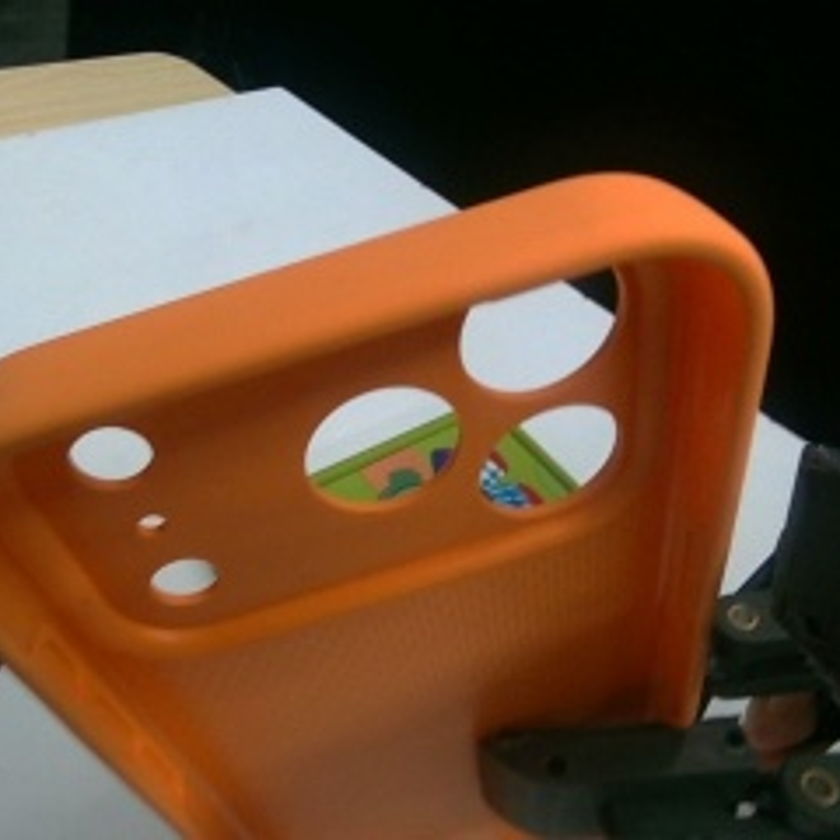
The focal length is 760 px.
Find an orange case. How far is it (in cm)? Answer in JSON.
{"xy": [432, 621], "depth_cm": 9.0}
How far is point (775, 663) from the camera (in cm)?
12.6
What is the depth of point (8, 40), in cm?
181.4
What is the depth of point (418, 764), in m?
0.111
